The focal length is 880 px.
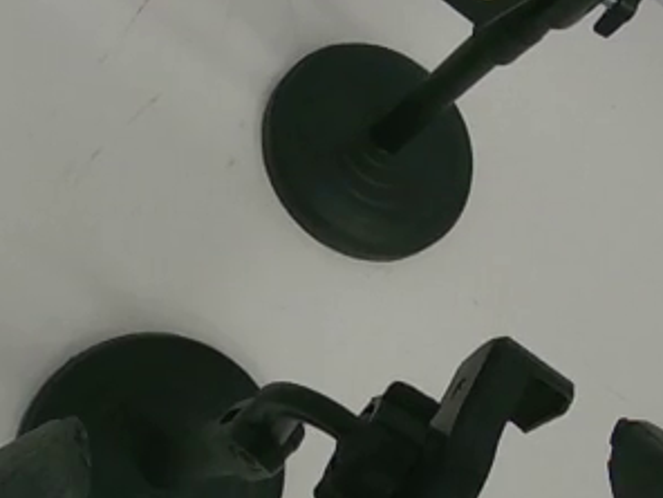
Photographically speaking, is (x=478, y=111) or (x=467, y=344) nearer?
(x=467, y=344)

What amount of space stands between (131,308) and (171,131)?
8.7 centimetres

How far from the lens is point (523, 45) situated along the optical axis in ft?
1.091

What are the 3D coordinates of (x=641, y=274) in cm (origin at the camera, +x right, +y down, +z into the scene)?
(18.1, 1.5, 50.7)

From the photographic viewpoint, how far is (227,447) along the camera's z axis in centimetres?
24.3

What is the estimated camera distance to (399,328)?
1.427ft

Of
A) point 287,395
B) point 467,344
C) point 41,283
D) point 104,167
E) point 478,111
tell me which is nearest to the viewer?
point 287,395

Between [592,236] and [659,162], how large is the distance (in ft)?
0.259

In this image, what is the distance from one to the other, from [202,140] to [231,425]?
0.209m

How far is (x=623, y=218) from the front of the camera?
20.23 inches

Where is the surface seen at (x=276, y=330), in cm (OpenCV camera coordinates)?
(-2.5, 3.8, 40.9)

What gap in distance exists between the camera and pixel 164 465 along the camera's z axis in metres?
0.356

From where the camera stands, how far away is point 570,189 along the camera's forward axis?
0.503 m

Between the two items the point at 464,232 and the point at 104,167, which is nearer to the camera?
the point at 104,167

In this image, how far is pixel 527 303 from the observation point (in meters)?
0.469

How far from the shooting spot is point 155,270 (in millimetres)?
395

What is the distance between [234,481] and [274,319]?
0.261ft

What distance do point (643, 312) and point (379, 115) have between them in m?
0.196

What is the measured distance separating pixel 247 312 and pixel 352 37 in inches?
6.41

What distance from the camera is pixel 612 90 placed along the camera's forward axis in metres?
0.538

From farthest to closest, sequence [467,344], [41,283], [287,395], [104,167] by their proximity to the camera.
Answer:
1. [467,344]
2. [104,167]
3. [41,283]
4. [287,395]

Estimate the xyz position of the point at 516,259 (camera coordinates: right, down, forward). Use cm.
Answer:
(10.0, 0.6, 47.4)

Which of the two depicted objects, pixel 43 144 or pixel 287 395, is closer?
pixel 287 395
